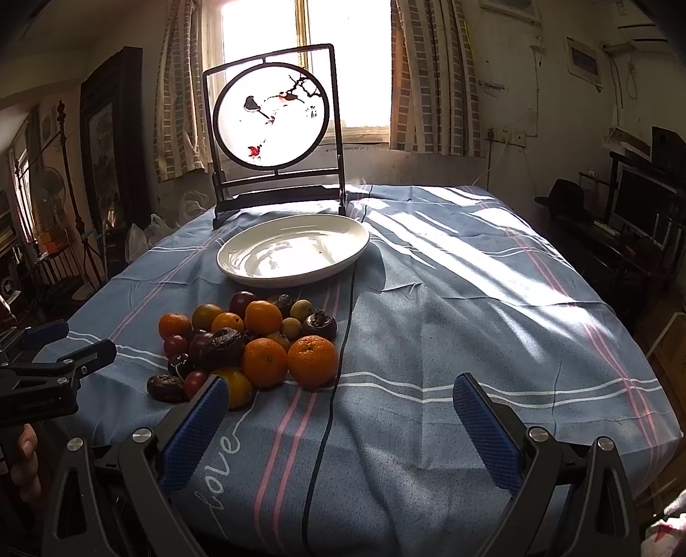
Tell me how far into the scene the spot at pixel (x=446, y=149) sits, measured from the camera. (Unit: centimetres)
It's 106.8 cm away.

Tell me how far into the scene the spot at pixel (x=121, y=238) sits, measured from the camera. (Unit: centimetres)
It's 137.4 cm away.

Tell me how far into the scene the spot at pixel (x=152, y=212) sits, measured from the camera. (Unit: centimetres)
It's 147.1 cm away.

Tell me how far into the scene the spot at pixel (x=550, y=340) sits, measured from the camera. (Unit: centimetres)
It's 23.8 cm away.

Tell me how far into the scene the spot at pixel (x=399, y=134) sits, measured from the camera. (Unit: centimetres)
It's 110.0 cm away.

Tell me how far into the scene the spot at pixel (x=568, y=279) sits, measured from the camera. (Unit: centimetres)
It's 33.8 cm away.

